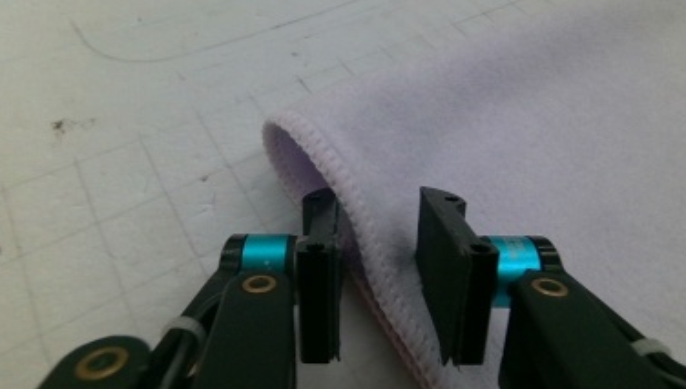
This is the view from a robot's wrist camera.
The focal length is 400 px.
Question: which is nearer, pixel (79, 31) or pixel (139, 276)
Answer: Pixel (139, 276).

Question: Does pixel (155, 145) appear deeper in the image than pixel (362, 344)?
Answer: Yes.

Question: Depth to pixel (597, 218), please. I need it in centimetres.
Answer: 11.4 cm.

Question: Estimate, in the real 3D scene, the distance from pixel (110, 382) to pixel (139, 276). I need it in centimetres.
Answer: 5.7 cm.

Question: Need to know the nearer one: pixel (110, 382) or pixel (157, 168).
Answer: Pixel (110, 382).

